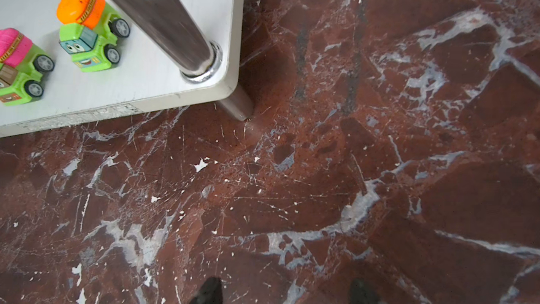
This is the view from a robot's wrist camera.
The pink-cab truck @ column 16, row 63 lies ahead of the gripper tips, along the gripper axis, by 14.4 centimetres.
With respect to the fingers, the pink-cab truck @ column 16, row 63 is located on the left.
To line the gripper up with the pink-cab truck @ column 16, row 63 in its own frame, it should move 20.2 centimetres left and 4.9 centimetres up.
